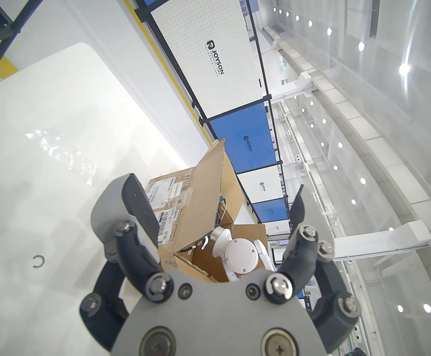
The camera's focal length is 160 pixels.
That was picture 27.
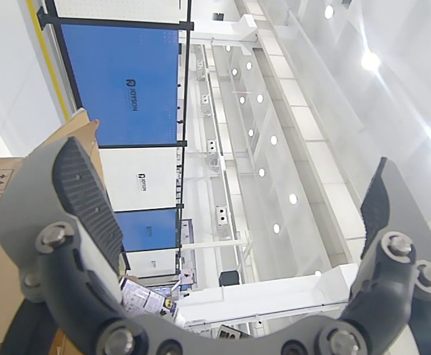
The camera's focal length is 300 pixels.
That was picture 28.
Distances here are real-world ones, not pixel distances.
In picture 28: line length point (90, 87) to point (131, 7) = 0.9 meters
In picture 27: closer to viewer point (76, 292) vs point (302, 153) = Point (76, 292)
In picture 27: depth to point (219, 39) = 1.8 meters
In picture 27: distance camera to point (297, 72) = 6.4 meters
